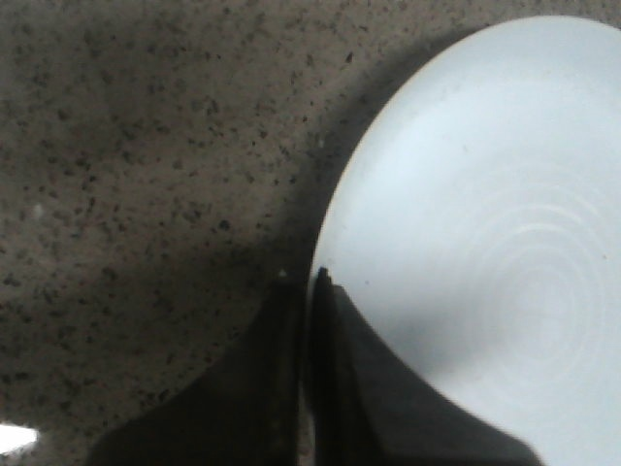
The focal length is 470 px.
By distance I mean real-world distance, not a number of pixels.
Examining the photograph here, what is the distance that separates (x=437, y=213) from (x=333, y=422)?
86mm

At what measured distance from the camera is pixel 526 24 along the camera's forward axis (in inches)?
6.04

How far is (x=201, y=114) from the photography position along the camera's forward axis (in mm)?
132

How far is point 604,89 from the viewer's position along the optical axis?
0.17 meters

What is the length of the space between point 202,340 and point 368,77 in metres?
0.09

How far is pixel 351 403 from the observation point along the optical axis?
71 millimetres

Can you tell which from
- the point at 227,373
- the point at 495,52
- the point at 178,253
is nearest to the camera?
the point at 227,373

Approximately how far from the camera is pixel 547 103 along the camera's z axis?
163 mm

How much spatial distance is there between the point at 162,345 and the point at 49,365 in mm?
26

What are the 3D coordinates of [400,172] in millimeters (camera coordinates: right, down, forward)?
(27, -12, 146)

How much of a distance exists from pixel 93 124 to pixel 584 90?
158 mm

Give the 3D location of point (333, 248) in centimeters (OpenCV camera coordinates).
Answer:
(0.6, 1.1, 13.7)

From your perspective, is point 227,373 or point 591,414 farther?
point 591,414

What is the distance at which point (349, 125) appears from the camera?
0.482 feet

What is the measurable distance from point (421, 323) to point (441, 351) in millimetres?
12

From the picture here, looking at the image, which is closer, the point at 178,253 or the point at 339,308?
the point at 339,308

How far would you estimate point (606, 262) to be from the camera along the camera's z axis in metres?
0.17

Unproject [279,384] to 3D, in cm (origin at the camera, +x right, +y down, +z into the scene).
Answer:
(-0.5, 2.7, 7.4)

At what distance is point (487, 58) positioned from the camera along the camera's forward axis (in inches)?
5.96

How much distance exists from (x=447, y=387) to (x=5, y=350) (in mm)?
122

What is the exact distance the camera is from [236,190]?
0.13 metres

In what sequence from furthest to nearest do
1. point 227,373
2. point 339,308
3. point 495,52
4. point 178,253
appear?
point 495,52
point 178,253
point 339,308
point 227,373

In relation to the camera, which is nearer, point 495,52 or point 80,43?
point 80,43
